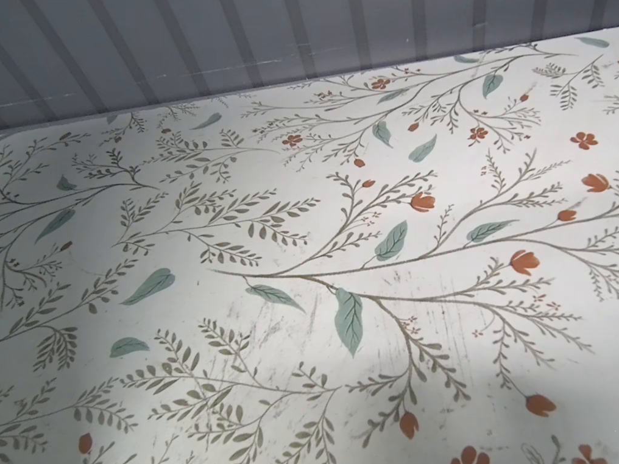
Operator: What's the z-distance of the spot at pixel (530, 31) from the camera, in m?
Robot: Approximately 0.378 metres.
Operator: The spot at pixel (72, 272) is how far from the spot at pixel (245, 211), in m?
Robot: Approximately 0.115 metres.
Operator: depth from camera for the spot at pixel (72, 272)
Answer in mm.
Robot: 308 millimetres, roughly.
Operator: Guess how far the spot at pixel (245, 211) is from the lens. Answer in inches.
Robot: Its depth is about 11.9 inches.
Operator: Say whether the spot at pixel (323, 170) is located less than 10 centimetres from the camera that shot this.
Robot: no
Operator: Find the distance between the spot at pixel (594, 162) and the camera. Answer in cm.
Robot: About 23.5 centimetres from the camera.
